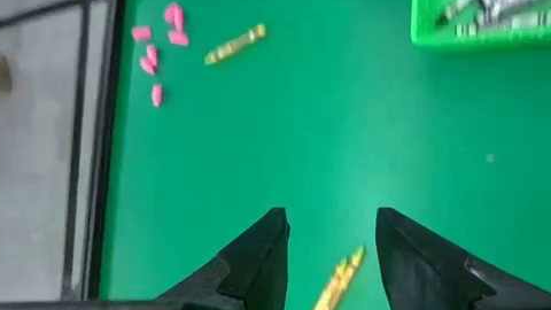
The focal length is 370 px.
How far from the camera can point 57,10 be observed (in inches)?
85.19

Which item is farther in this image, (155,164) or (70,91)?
(70,91)

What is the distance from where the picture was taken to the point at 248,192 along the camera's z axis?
0.442 m

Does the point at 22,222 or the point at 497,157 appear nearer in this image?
the point at 497,157

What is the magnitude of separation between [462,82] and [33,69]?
8.113 feet

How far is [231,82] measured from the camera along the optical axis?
47.3 cm

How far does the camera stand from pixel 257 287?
0.065 metres

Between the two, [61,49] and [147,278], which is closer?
[147,278]

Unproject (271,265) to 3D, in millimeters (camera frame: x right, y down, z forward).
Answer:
(-1, 23, 75)

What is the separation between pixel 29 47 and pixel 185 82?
7.414 ft

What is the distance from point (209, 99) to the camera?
0.486 m

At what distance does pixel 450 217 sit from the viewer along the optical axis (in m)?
0.336

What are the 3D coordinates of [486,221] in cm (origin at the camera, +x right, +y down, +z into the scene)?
(19.0, 5.9, 32.1)

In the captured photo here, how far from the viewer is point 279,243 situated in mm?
84

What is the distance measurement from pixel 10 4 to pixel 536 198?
2.791m

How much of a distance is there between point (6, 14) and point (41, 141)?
82.8 centimetres

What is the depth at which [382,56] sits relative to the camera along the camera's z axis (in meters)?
0.385

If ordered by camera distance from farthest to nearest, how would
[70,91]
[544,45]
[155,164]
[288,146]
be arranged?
[70,91] → [155,164] → [288,146] → [544,45]

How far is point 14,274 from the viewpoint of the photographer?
2.102 m

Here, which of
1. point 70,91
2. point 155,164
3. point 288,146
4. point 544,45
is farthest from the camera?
point 70,91

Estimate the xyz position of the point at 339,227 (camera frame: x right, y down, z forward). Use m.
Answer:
(0.067, 0.076, 0.385)

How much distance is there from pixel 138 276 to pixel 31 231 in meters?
1.934
